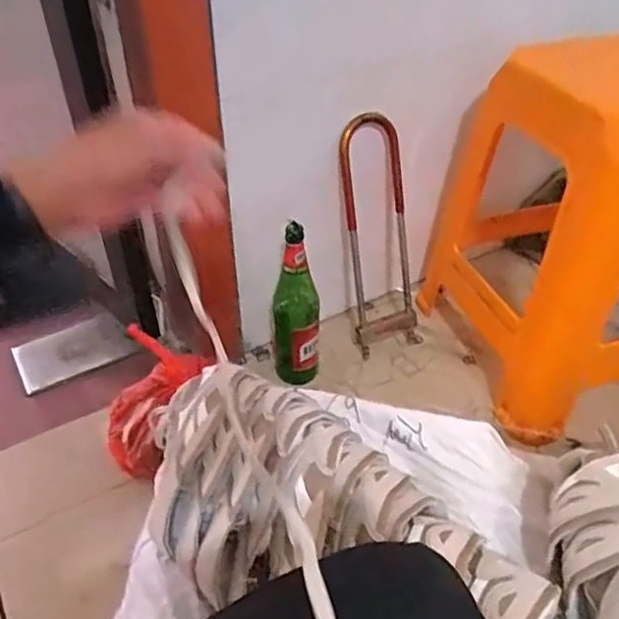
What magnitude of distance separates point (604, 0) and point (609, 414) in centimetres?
69.0

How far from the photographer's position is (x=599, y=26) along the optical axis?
1.036 metres

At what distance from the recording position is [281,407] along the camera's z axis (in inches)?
25.72

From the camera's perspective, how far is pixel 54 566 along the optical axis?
78.6 cm

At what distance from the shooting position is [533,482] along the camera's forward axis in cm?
75.1

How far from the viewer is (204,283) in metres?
0.936

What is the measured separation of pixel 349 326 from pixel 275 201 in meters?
0.244

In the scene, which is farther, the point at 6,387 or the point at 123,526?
the point at 6,387

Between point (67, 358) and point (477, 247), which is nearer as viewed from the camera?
point (67, 358)

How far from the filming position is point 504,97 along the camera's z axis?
825 mm

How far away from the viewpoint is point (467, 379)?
96.5 cm

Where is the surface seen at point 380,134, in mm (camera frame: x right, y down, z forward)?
(110, -270, 940)

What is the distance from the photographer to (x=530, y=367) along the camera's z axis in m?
0.850

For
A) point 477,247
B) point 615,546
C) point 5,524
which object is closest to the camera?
point 615,546

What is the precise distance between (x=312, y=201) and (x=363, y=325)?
8.84 inches

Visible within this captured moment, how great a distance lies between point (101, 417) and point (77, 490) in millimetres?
101

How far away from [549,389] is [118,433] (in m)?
0.598

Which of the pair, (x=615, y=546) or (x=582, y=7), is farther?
(x=582, y=7)

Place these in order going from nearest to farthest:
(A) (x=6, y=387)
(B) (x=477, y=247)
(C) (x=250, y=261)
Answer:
1. (A) (x=6, y=387)
2. (C) (x=250, y=261)
3. (B) (x=477, y=247)

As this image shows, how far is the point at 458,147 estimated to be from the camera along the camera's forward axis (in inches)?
39.94

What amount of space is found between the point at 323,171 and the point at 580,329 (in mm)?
450

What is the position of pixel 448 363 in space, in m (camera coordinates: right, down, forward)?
(0.222, 0.085, 0.980)

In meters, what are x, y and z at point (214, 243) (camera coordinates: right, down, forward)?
(-0.133, -0.093, 0.854)
